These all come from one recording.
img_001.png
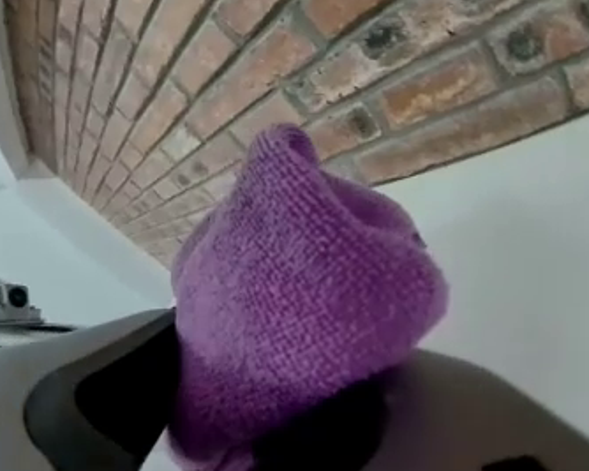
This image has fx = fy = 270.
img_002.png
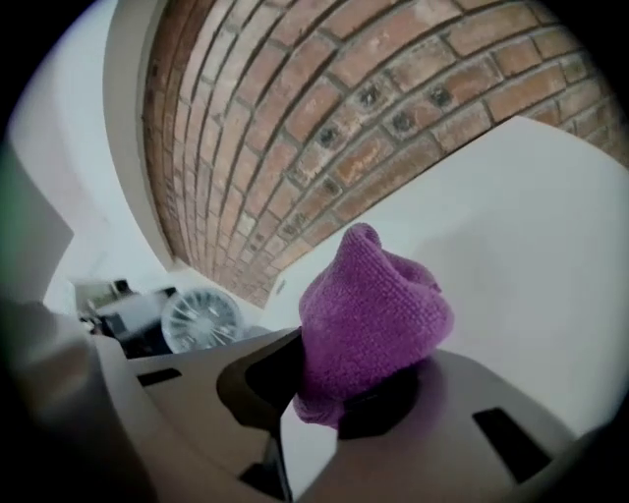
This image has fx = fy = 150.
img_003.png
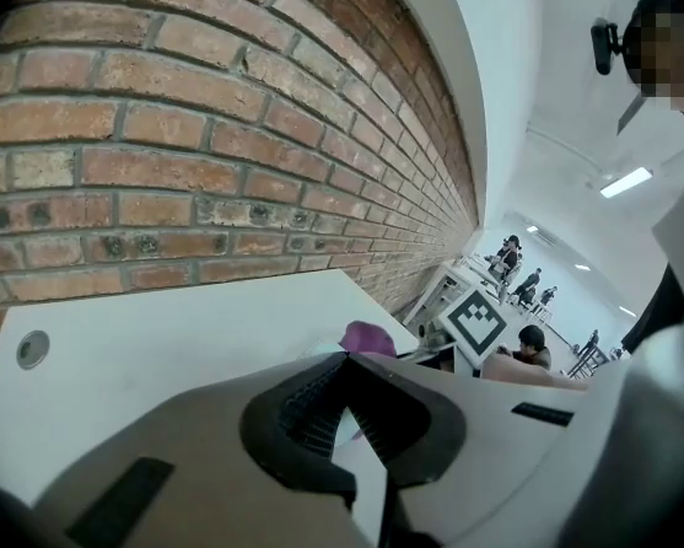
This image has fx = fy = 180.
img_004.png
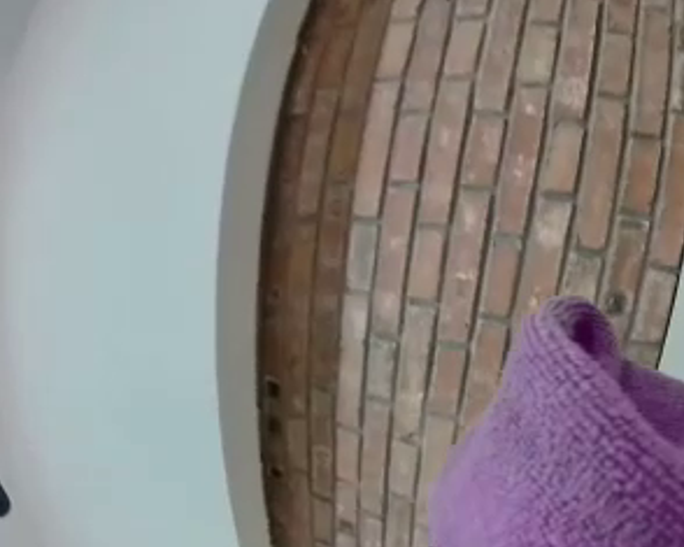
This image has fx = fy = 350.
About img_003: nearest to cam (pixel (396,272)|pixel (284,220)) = pixel (284,220)
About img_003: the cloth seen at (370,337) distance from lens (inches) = 9
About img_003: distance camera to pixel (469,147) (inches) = 26
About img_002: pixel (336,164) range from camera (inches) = 10
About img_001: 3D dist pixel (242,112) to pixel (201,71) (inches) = 3
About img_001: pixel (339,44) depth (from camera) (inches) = 9
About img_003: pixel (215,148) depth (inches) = 8
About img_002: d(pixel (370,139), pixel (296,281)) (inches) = 15
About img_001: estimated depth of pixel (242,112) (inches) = 13
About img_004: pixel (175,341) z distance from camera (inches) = 25
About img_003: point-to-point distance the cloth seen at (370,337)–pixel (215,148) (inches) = 13
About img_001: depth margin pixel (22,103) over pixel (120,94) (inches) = 5
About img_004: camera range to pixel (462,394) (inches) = 20
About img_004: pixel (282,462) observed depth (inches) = 28
